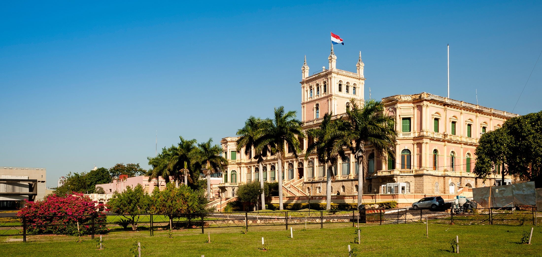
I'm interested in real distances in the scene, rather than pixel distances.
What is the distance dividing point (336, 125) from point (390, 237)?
2582 centimetres

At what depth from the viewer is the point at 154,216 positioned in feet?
125

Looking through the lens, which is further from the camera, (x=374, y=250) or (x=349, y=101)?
(x=349, y=101)

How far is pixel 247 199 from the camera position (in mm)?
61469

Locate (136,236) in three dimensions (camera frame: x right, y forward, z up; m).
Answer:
(-6.94, 25.34, -5.54)

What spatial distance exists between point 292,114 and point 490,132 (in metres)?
20.8

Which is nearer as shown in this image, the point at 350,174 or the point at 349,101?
the point at 350,174

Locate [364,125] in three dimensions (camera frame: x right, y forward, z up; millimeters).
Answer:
(8601, 45562, 296)

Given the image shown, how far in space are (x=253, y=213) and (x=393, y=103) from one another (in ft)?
71.1

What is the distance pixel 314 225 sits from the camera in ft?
103

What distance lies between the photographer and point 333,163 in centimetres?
4900

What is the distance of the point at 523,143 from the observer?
46938 mm

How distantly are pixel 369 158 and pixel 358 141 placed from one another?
17106 millimetres

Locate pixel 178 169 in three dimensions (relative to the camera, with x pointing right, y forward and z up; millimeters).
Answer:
(-12642, 67688, -5653)

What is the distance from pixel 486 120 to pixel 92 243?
56.4m

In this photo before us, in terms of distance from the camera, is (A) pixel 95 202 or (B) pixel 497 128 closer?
(A) pixel 95 202

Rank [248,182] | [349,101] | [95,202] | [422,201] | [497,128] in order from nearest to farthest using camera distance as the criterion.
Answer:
[95,202]
[422,201]
[497,128]
[248,182]
[349,101]

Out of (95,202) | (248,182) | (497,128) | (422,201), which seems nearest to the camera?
(95,202)

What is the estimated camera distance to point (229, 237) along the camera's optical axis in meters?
23.7

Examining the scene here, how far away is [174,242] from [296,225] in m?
12.8

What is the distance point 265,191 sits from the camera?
6419 cm

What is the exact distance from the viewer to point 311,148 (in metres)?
49.5

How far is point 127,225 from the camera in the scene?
2983 centimetres
